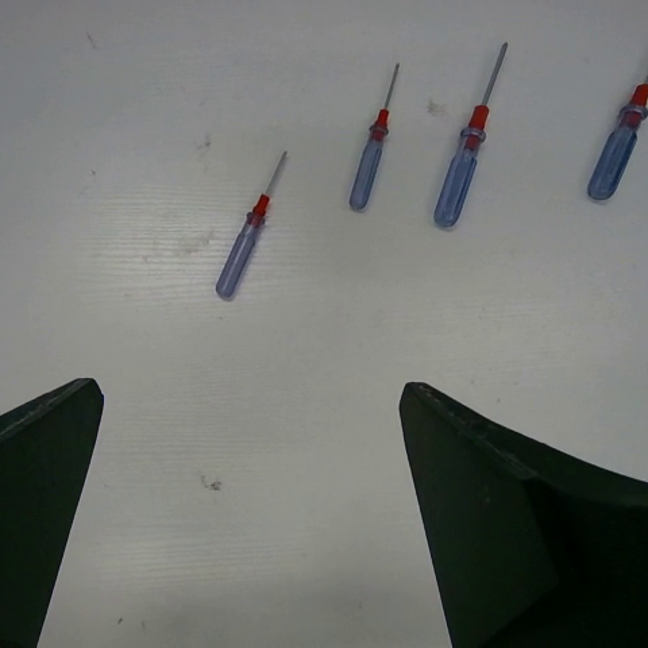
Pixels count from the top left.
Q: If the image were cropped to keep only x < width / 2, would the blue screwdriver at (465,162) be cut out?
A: yes
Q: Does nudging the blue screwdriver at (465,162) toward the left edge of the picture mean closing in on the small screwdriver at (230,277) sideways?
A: yes
